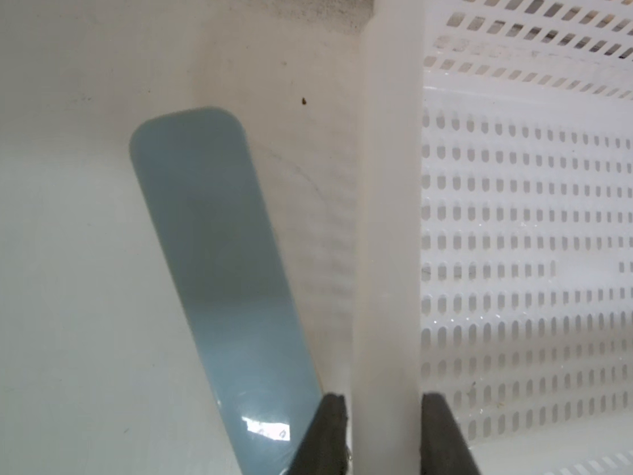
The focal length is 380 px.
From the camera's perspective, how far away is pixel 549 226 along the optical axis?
21.4 cm

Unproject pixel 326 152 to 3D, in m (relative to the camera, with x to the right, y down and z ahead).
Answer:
(0.007, -0.041, 0.194)

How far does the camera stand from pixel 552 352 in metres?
0.215

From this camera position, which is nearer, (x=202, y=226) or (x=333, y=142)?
(x=202, y=226)

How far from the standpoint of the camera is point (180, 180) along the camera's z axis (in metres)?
0.123

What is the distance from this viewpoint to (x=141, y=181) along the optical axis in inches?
4.80

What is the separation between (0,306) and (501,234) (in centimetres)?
23.2

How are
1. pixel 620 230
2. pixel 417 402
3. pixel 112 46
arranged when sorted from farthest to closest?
1. pixel 620 230
2. pixel 112 46
3. pixel 417 402

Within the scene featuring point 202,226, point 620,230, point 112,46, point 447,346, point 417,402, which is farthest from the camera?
point 620,230

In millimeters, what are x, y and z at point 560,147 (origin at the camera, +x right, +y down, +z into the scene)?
(154, -53, 213)

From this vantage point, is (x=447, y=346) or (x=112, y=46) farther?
(x=447, y=346)

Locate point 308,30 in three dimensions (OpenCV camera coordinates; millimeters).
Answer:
(-4, -100, 192)

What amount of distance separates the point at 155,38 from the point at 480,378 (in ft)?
0.748

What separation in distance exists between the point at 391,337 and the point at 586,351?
0.671 ft

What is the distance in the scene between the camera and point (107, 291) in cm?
18.2

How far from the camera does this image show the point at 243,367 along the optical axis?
0.135 m

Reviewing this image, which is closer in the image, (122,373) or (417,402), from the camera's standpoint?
(417,402)

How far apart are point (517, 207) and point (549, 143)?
46 mm

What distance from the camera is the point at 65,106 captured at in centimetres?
17.7

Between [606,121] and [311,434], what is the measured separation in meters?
0.258

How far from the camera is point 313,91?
0.632 feet

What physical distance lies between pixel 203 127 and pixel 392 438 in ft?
0.314

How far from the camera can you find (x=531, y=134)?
8.25 inches
